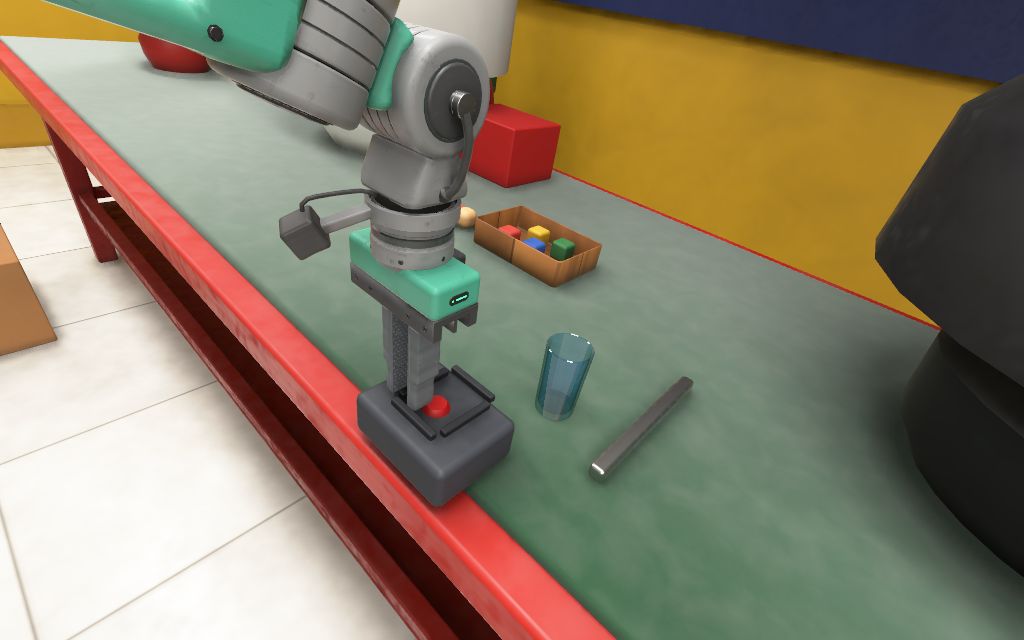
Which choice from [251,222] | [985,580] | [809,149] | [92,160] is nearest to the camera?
[985,580]

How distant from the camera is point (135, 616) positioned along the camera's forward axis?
103.3cm

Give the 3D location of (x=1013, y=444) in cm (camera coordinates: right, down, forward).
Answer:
(46.1, 11.4, 43.2)

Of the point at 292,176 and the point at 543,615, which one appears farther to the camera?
the point at 292,176

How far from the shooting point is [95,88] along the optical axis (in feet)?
4.276

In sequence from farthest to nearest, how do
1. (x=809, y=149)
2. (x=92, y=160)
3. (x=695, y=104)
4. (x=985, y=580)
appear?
(x=695, y=104), (x=809, y=149), (x=92, y=160), (x=985, y=580)

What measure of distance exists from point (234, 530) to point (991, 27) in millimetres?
2930

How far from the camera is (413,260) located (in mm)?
340

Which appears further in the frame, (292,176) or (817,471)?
(292,176)

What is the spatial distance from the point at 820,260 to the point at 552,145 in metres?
1.824

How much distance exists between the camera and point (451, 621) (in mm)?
903

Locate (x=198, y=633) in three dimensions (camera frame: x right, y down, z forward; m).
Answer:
(-0.684, 0.684, 1.025)

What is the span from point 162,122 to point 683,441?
1.377 metres

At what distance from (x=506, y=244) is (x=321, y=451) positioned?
742 millimetres

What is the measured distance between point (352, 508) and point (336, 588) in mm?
250

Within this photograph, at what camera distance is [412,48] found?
262 mm

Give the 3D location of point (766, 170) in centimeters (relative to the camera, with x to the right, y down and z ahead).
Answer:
(127.5, -74.9, 235.4)

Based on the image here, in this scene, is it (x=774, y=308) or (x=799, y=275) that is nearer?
(x=774, y=308)

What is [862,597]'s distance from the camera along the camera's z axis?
0.416 m

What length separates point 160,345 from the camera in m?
1.717

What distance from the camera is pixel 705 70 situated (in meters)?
2.387

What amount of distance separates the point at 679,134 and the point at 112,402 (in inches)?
108.40

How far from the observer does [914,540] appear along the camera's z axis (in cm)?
47.5
